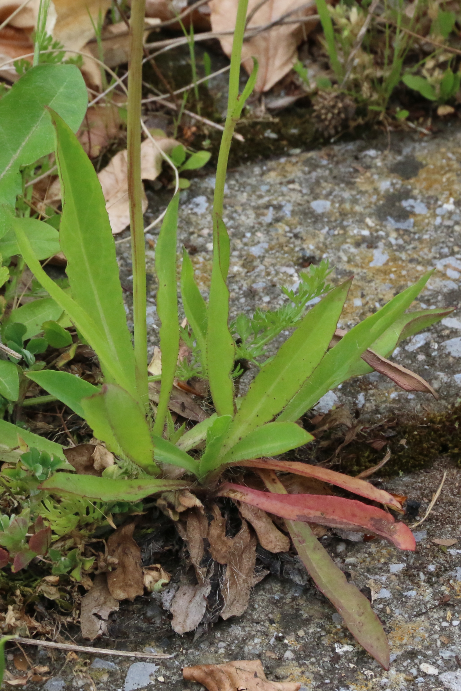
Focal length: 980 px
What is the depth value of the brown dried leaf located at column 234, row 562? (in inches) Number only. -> 15.6
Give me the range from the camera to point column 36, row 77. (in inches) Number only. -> 18.2
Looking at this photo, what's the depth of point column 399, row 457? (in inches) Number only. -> 17.4
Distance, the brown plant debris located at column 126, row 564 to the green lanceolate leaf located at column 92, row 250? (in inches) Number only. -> 5.0
